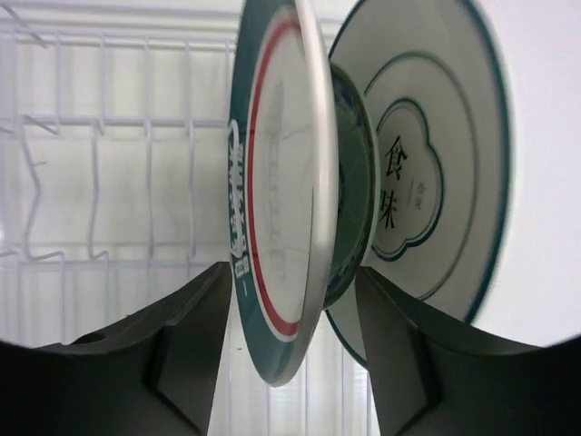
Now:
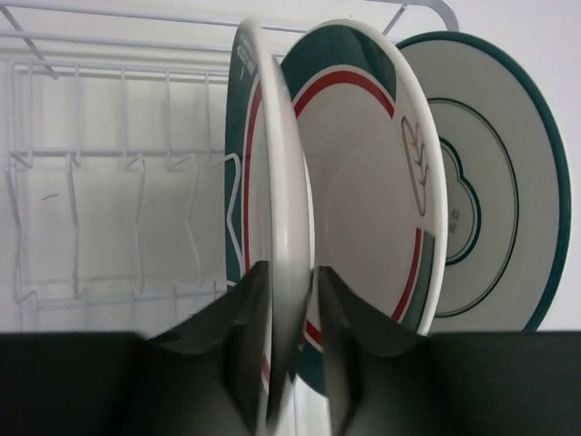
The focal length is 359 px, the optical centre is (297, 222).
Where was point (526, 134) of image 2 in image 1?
[478, 85]
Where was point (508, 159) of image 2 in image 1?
[464, 118]
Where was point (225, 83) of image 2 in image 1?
hidden
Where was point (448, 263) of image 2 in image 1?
[409, 245]
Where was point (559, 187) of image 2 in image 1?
[505, 150]
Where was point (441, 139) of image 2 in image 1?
[407, 100]
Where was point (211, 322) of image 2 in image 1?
on the gripper
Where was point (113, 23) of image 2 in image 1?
out of view
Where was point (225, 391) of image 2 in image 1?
on the gripper
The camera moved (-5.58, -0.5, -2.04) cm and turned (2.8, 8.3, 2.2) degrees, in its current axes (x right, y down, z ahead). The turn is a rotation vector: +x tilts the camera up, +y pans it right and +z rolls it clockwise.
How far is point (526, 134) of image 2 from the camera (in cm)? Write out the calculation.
Match in image 1: (478, 85)
Lens distortion: small
Corrected for the turn = (478, 85) rotated by (-2.8, -8.3, -2.2) degrees = (410, 107)
Parallax in x = 410 - 526 = -116 px
Pixels from centre = 410 - 297 = 113 px
Depth = (focal length * move right - pixels from centre * move ahead) / parallax = (359 * (-5.58) - 113 * (-2.04)) / (-116) = (-2003.22 - (-230.52)) / (-116) = -1772.7 / (-116) = 15.3 cm
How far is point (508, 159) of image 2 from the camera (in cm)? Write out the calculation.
Match in image 1: (464, 118)
Lens distortion: small
Corrected for the turn = (464, 118) rotated by (-2.8, -8.3, -2.2) degrees = (399, 137)
Parallax in x = 399 - 508 = -109 px
Pixels from centre = 399 - 297 = 102 px
Depth = (focal length * move right - pixels from centre * move ahead) / parallax = (359 * (-5.58) - 102 * (-2.04)) / (-109) = (-2003.22 - (-208.08)) / (-109) = -1795.14 / (-109) = 16.5 cm
